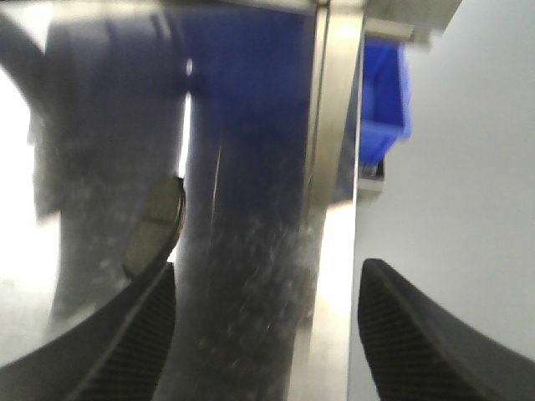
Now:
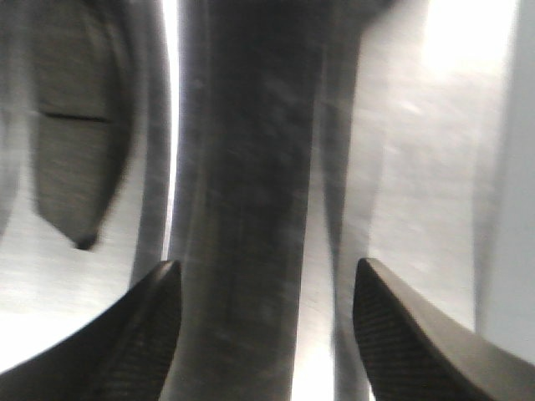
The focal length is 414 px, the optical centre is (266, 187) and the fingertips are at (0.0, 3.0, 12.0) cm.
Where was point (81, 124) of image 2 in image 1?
[162, 224]
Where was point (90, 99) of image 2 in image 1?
[169, 214]
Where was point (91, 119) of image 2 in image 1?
[167, 221]
